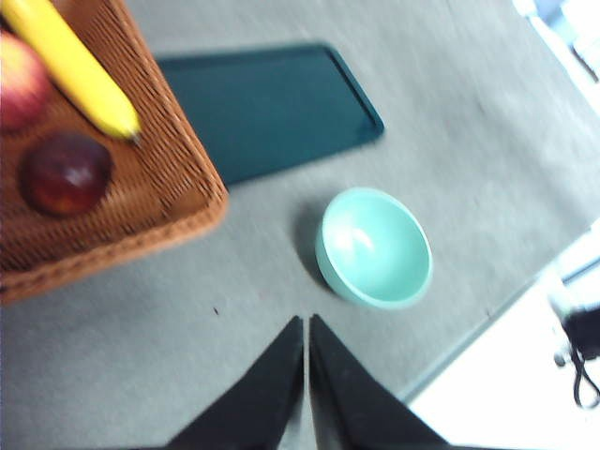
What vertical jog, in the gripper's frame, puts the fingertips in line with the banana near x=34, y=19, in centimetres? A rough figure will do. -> Up 11 cm.
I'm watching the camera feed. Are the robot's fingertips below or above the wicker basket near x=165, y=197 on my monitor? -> Below.
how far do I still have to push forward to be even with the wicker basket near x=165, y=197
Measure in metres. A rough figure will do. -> Approximately 0.25 m.
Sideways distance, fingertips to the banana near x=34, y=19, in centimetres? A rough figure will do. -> Left 22 cm.
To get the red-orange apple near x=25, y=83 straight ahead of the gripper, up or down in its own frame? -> Up.
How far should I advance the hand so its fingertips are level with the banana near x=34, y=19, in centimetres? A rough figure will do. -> Approximately 27 cm.
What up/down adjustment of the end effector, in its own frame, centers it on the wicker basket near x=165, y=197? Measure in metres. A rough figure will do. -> Down 0.04 m.
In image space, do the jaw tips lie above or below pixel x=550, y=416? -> Above.
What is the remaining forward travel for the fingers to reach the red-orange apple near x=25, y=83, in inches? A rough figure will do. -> Approximately 9 in.
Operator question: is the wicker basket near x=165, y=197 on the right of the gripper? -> No.
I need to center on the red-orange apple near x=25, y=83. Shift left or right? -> Left.
